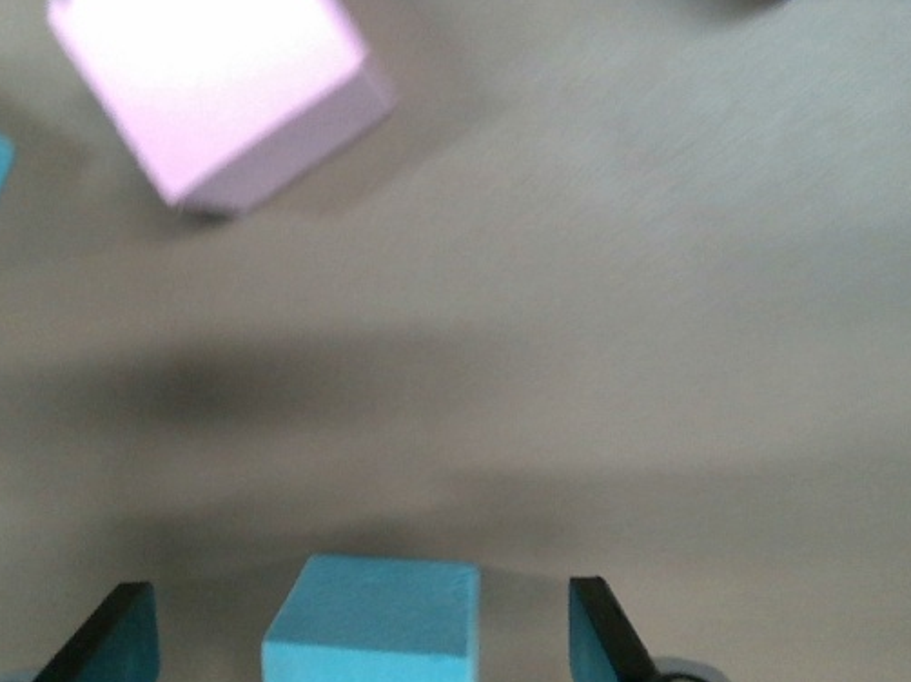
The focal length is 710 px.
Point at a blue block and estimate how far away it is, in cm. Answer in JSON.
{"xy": [372, 639], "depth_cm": 19.7}
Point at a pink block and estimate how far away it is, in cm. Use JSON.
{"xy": [207, 31], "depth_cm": 17.6}
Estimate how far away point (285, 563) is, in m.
0.255
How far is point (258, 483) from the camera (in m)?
0.253
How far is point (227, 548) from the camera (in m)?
0.257
